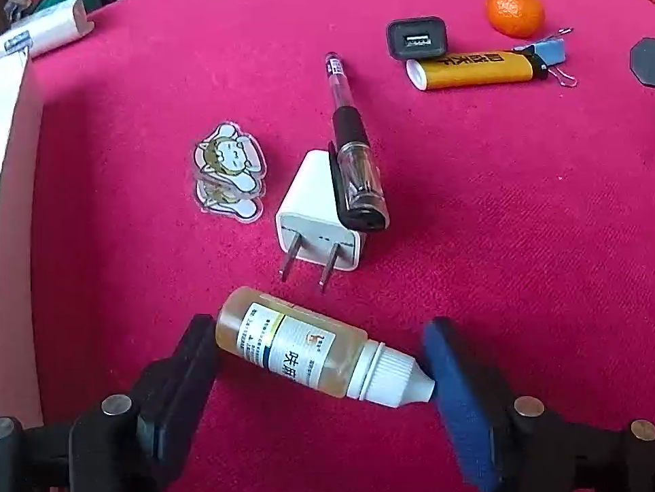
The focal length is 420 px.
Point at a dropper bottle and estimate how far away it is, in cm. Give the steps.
Position in the image: (319, 355)
Opposite edges: (313, 389), (338, 320)
Apparent size = √((338 - 313)² + (389 - 320)²) = 73 px
True size ≈ 1.9 cm
Distance from the camera = focal length · true size / apparent size = 420 · 1.9 / 73 = 10.9 cm
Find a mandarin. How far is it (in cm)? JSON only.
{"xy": [515, 13], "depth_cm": 22.0}
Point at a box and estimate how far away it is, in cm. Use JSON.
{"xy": [13, 216], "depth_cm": 12.9}
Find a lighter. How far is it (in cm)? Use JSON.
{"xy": [475, 69], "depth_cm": 19.1}
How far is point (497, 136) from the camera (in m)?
0.176
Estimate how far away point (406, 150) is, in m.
0.172
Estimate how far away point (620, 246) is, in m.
0.137
